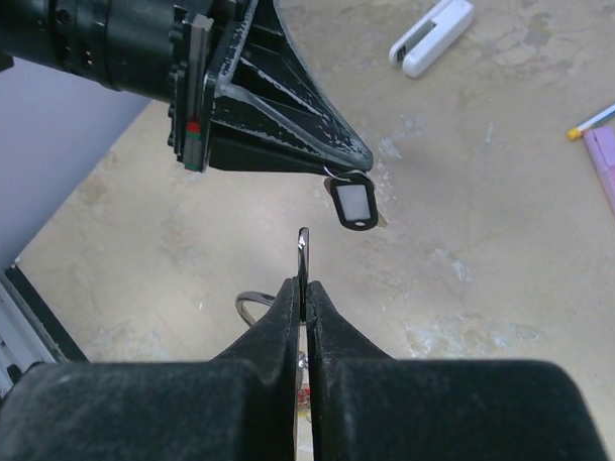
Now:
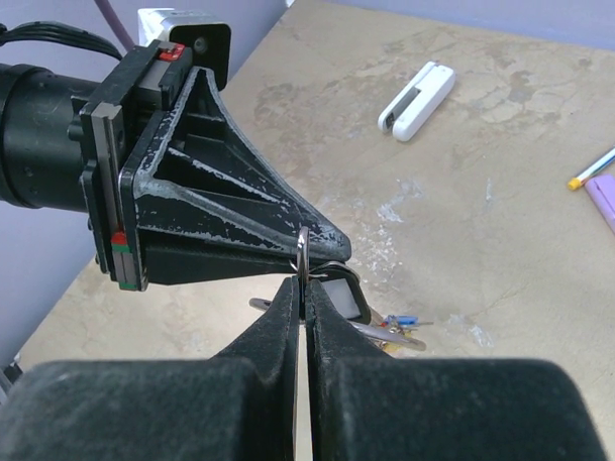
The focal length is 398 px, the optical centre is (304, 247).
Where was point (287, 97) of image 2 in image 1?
[299, 20]
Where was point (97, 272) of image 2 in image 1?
[97, 185]
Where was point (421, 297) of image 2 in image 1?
[410, 230]
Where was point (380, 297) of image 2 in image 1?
hidden
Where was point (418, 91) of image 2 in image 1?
[434, 25]
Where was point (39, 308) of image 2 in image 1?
[39, 215]
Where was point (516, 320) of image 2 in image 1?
[496, 259]
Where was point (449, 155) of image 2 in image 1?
[456, 95]
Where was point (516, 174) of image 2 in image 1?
[519, 119]
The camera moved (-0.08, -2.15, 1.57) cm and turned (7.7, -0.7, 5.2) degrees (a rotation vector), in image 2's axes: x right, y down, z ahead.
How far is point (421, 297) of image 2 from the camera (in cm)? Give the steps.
Same point in image 1: (410, 230)
Lens distortion: small
Corrected for the turn = (410, 230) rotated by (-7.7, 0.7, -5.2) degrees = (416, 274)
Disparity in y = 274 - 297 = -23 px
Pixels from centre = 274 - 247 = 27 px
Depth = (focal length · move down - pixels from centre · move ahead) / disparity = (398 · (-2.15) - 27 · 1.57) / (-23) = (-855.7 - 42.39) / (-23) = -898.09 / (-23) = 39.0 cm
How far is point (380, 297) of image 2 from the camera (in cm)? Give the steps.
Same point in image 1: hidden, so can't triangulate
Estimated depth ≈ 41.1 cm
